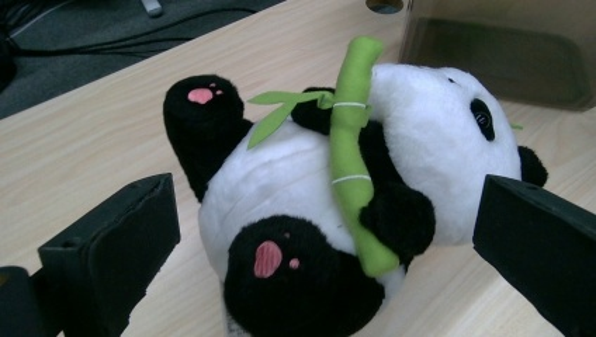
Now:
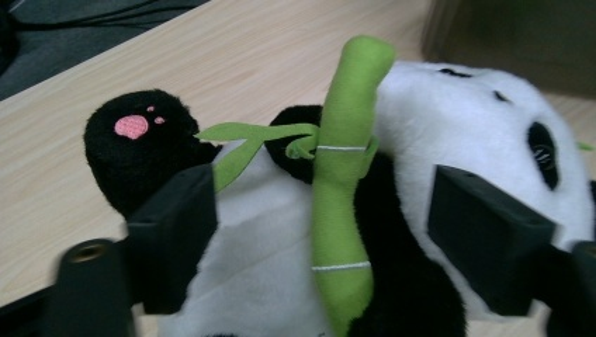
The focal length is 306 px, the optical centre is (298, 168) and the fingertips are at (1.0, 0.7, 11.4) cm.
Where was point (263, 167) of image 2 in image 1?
[292, 127]
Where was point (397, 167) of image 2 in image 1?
[385, 127]
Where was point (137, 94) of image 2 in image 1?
[200, 77]
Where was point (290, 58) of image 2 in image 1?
[294, 71]
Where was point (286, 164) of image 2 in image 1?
[308, 124]
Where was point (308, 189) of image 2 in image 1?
[326, 137]
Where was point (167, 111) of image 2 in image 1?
[224, 87]
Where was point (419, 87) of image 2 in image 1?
[398, 73]
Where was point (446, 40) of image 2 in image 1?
[417, 58]
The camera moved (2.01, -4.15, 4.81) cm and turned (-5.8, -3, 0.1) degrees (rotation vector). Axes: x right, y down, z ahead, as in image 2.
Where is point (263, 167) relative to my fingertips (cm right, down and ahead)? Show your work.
Match in image 1: (292, 127)
Lens distortion: small
Corrected for the turn = (292, 127) rotated by (5.8, 3, -0.1) degrees = (308, 95)
Shift in y = 95 - 167 = -72 px
Pixels from centre = 95 - 168 = -73 px
Depth = (focal length · move down - pixels from centre · move ahead) / shift = (306 · (-4.15) - (-73) · 4.81) / (-72) = (-1269.9 - (-351.13)) / (-72) = -918.77 / (-72) = 12.8 cm
Right of the camera = (x - centre x) · depth / focal length = (263 - 298) · 12.8 / 306 = -1.5 cm
Down from the camera = (y - centre y) · depth / focal length = (167 - 168) · 12.8 / 306 = 0.0 cm
Offset = (right, down, depth) - fingertips = (-1.5, 0.0, 12.8) - (1.0, 0.7, 11.4) = (-2.5, -0.7, 1.4) cm
Would the fingertips close on that exact spot? no
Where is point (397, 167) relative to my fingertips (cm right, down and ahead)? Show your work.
Match in image 1: (385, 127)
Lens distortion: small
Corrected for the turn = (385, 127) rotated by (5.8, 3, -0.1) degrees = (404, 94)
Shift in y = 94 - 167 = -73 px
Pixels from centre = 94 - 168 = -74 px
Depth = (focal length · move down - pixels from centre · move ahead) / shift = (306 · (-4.15) - (-74) · 4.81) / (-73) = (-1269.9 - (-355.94)) / (-73) = -913.96 / (-73) = 12.5 cm
Right of the camera = (x - centre x) · depth / focal length = (397 - 298) · 12.5 / 306 = 4.0 cm
Down from the camera = (y - centre y) · depth / focal length = (167 - 168) · 12.5 / 306 = 0.0 cm
Offset = (right, down, depth) - fingertips = (4.0, 0.0, 12.5) - (1.0, 0.7, 11.4) = (3.0, -0.7, 1.1) cm
Would the fingertips close on that exact spot? maybe
